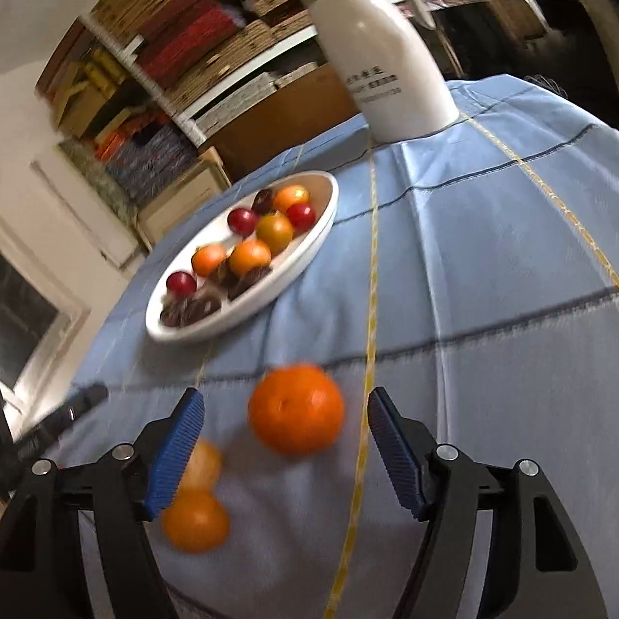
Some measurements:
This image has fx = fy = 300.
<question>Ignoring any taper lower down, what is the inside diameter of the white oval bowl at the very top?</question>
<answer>10 inches.</answer>
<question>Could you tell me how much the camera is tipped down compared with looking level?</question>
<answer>37 deg.</answer>
